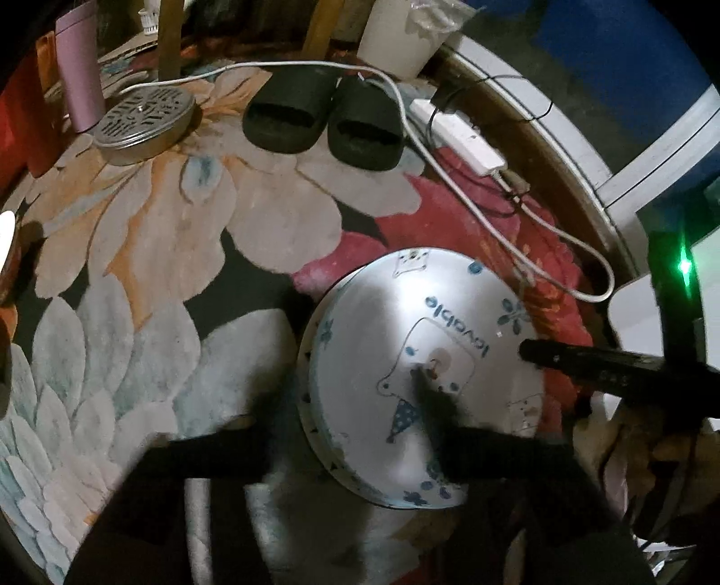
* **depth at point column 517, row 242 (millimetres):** 355
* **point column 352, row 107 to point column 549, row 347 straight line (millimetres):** 322
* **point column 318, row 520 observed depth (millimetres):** 155
